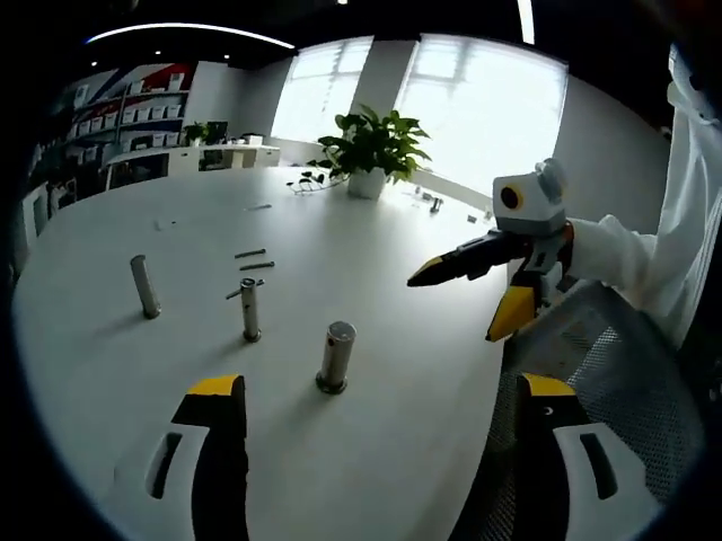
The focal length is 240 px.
> Estimate how far from the lens the point at 369,71 is.
Approx. 2.22m
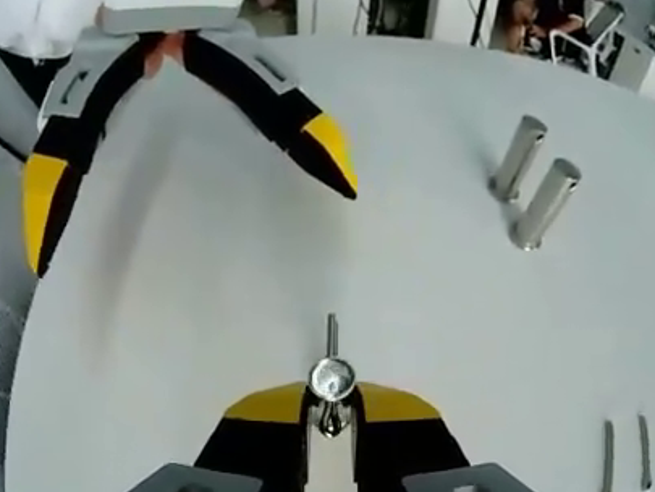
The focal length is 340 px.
> Estimate how far from the lens the point at 421,109 is.
Approx. 0.30m
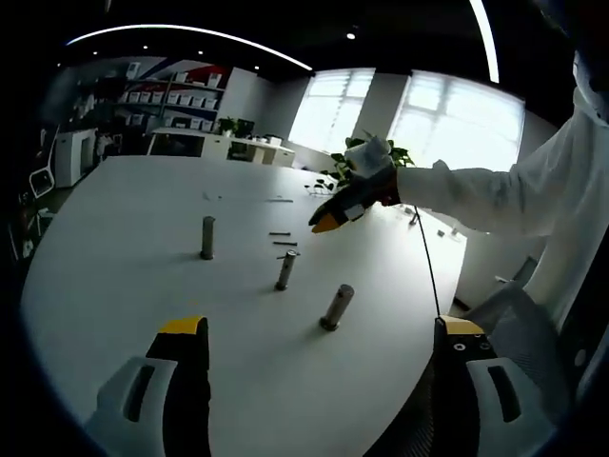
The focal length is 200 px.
> Estimate how far from the lens the point at 367,89 is.
Approx. 2.64m
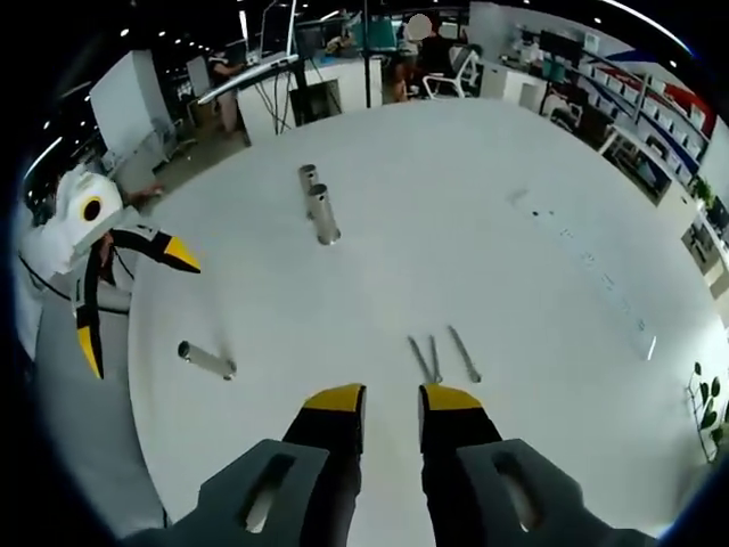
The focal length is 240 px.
> Estimate how far from the lens the point at 347,293 is.
Approx. 0.22m
